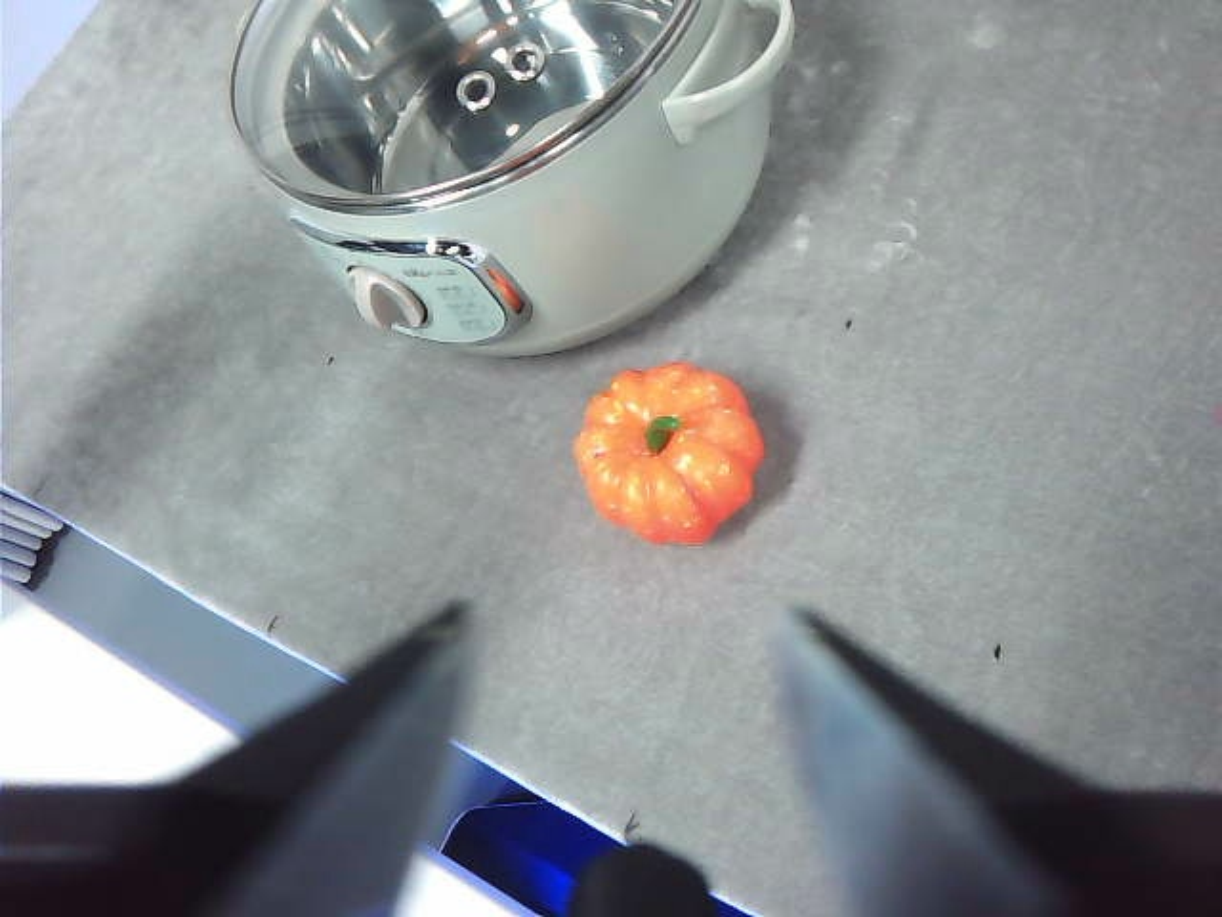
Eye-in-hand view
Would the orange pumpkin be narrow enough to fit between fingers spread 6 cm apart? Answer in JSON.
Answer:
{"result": false}
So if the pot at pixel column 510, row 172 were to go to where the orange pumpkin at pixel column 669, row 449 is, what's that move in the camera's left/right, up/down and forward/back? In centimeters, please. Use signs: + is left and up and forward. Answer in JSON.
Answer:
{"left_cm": -6.3, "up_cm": -10.8, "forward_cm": 2.7}
